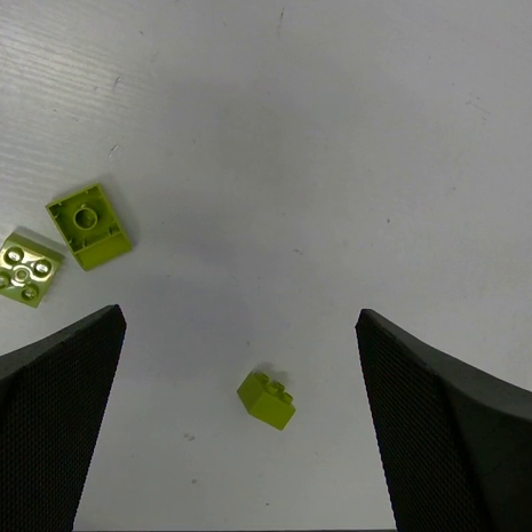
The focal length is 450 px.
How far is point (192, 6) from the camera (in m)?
0.26
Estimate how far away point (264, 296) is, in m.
0.33
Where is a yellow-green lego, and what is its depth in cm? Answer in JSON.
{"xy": [266, 399], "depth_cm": 31.1}
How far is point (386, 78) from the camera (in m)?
0.31
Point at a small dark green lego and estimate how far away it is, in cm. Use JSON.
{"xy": [86, 220], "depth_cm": 26.2}
